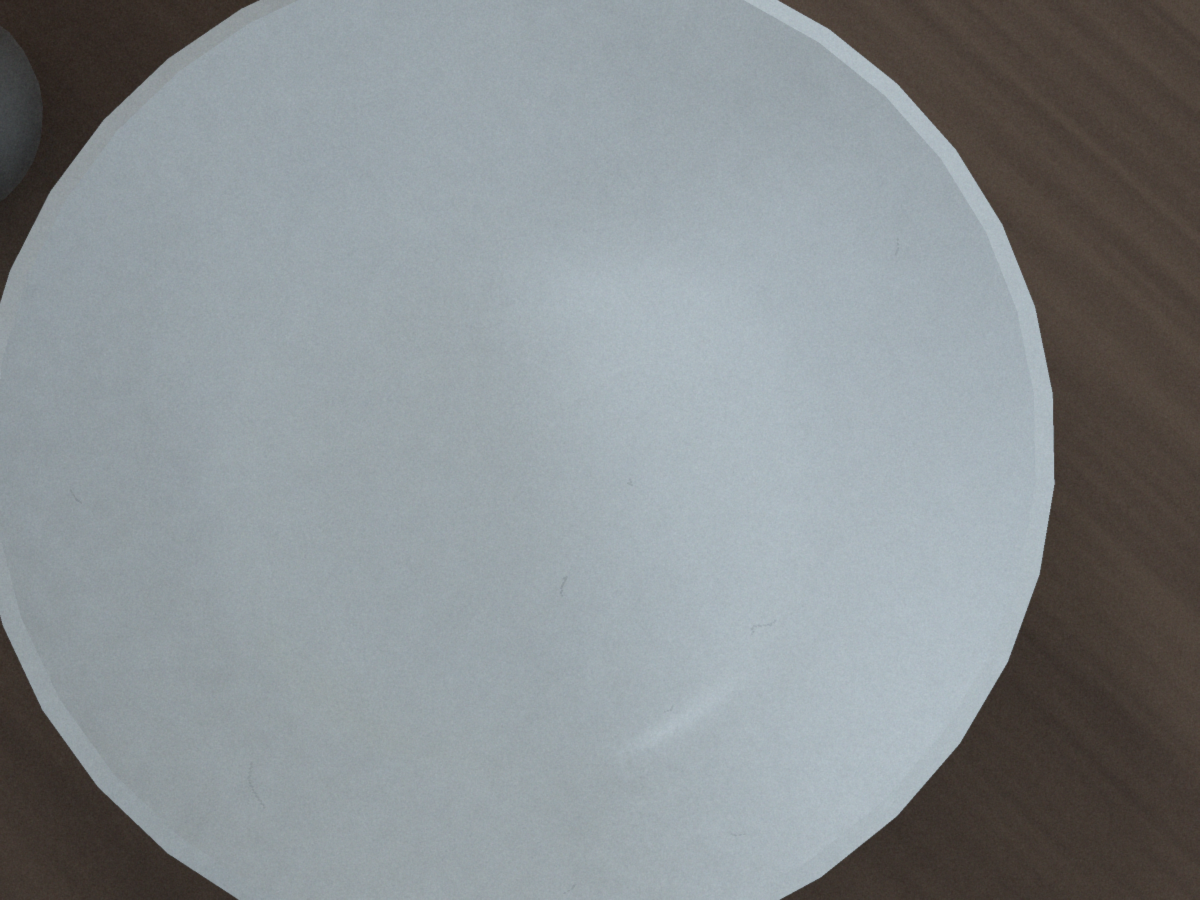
[INFO] camera depth of the bowl at pixel [517, 451]: 41.6 cm
[INFO] the surface at [879, 806] distance from lens: 36.4 cm
[INFO] the surface at [67, 469] distance from viewpoint: 39.3 cm
[INFO] the surface at [661, 860] distance to camera: 37.7 cm
